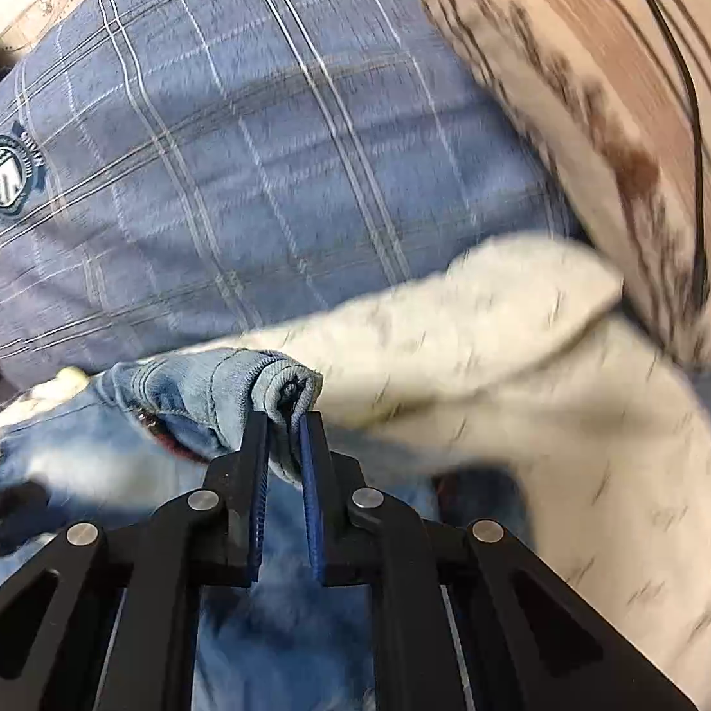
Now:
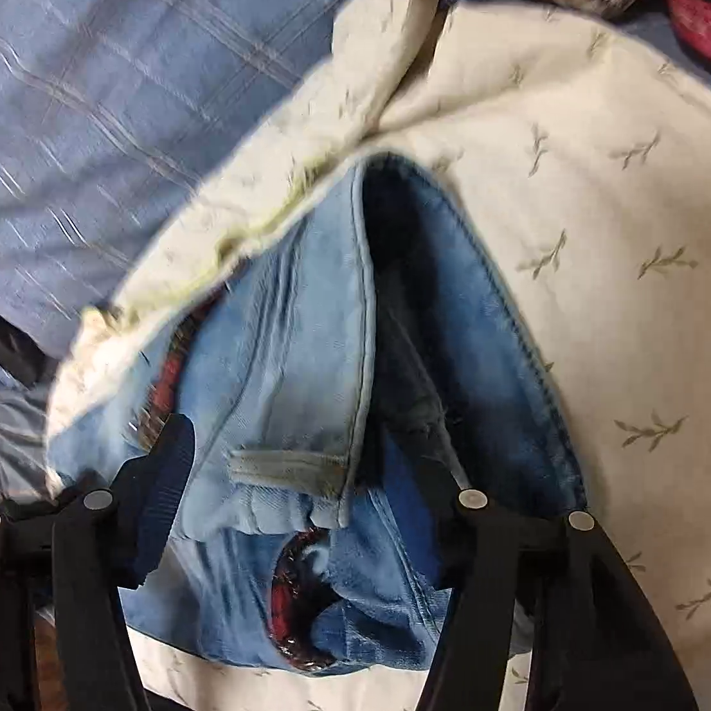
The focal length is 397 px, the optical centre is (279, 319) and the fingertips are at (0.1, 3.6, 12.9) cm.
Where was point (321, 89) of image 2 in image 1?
[442, 331]
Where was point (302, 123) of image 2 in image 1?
[408, 348]
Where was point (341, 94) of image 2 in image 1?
[464, 350]
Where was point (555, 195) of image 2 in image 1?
[598, 528]
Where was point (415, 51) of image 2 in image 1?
[556, 359]
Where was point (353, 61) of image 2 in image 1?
[499, 333]
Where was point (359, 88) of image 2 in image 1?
[488, 359]
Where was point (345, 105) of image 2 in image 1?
[465, 363]
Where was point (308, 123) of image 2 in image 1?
[416, 353]
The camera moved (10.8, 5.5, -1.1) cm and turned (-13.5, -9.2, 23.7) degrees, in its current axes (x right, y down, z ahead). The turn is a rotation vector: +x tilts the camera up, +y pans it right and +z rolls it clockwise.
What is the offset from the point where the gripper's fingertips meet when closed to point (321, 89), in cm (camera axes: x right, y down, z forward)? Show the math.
Same point in image 1: (442, 331)
Lens distortion: large, but it has little effect on this depth
Without the rotation = (442, 331) rotated by (13.5, 9.2, -23.7) degrees = (499, 145)
Disparity in x = 499 - 321 = 178 px
Pixels from centre = 499 - 279 = 220 px
Depth = (focal length × move right - pixels from centre × move ahead) / disparity = (397 × 10.8 - 220 × (-1.1)) / 178 = (4287.6 - (-242)) / 178 = 4529.6 / 178 = 25.4 cm
Right of the camera ≈ 3.1 cm
Down from the camera ≈ -16.8 cm
From the fingertips = (right, down, depth) - fingertips = (3.1, -16.8, 25.4) - (0.1, 3.6, 12.9) = (3.0, -20.4, 12.5) cm
Between the fingers? no
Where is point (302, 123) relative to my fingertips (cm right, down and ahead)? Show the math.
Same point in image 1: (408, 348)
Lens distortion: large, but it has little effect on this depth
Without the rotation = (408, 348) rotated by (13.5, 9.2, -23.7) degrees = (467, 181)
Disparity in x = 467 - 302 = 165 px
Pixels from centre = 467 - 279 = 188 px
Depth = (focal length × move right - pixels from centre × move ahead) / disparity = (397 × 10.8 - 188 × (-1.1)) / 165 = (4287.6 - (-206.8)) / 165 = 4494.4 / 165 = 27.2 cm
Right of the camera ≈ 1.7 cm
Down from the camera ≈ -14.7 cm
From the fingertips = (right, down, depth) - fingertips = (1.7, -14.7, 27.2) - (0.1, 3.6, 12.9) = (1.6, -18.3, 14.3) cm
Between the fingers? no
